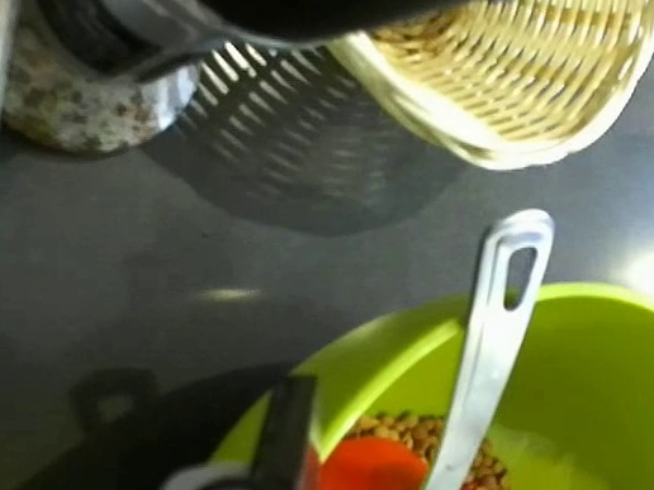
- the point at (100, 415) z-depth: 23.5 centimetres
- the point at (572, 46) / the point at (290, 305) distance: 11.8 centimetres
- lens-to-point at (572, 46) distance: 28.7 centimetres
